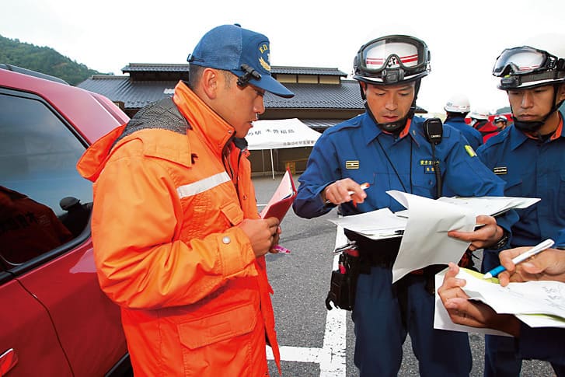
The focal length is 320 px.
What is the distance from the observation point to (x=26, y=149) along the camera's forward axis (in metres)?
1.44

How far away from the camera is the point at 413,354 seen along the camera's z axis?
2531 mm

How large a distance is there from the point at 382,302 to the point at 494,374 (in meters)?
1.18

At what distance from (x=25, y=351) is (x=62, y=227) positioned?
0.56 m

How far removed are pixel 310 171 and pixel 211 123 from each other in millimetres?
684

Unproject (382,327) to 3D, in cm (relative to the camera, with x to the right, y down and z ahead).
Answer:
(52, 72, 162)

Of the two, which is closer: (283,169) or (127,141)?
(127,141)

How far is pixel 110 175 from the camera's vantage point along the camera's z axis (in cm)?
99

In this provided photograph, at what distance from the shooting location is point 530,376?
7.55ft

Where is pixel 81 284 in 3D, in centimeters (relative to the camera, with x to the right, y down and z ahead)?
(-85, 41, 134)

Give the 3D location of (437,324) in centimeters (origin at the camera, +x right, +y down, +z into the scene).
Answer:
(59, 52, 120)

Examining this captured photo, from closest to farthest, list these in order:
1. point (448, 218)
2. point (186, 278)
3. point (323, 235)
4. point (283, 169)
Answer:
point (186, 278), point (448, 218), point (323, 235), point (283, 169)

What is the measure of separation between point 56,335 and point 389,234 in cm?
133

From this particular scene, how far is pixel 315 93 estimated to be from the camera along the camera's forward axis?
70.6 feet

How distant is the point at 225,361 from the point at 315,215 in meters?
0.77

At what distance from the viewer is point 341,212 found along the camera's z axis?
1.87 meters

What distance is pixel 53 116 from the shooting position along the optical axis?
159 cm

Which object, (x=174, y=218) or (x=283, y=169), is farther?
(x=283, y=169)

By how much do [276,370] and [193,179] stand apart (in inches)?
79.8

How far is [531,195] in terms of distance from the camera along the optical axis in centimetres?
198

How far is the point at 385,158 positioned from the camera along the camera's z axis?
1.73 meters

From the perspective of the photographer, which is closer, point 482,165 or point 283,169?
point 482,165

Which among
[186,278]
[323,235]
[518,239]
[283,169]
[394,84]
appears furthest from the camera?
[283,169]
